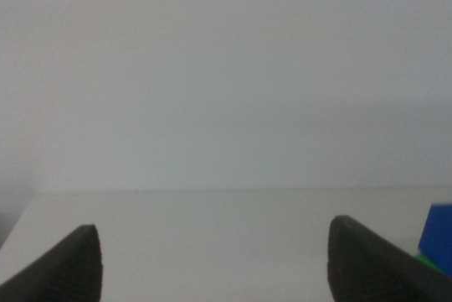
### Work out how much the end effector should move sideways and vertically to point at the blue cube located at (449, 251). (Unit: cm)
I'd say 19.1 centimetres right and 11.7 centimetres down.

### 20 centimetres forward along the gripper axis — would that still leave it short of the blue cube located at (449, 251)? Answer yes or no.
No.

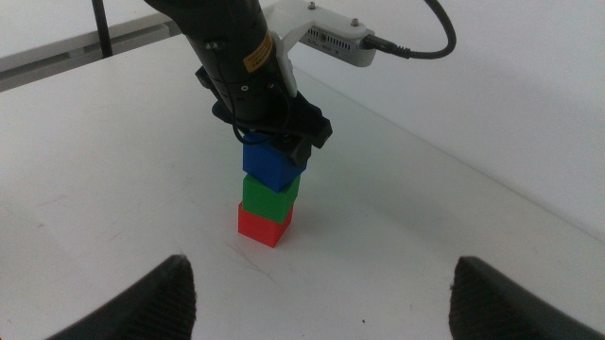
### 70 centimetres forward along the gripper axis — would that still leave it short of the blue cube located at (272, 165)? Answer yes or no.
No.

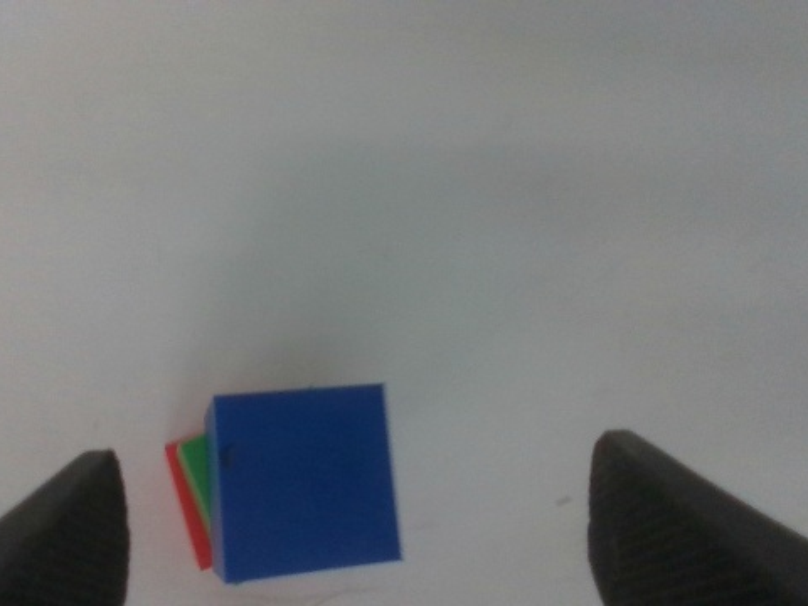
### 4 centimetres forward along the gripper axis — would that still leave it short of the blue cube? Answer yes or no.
Yes.

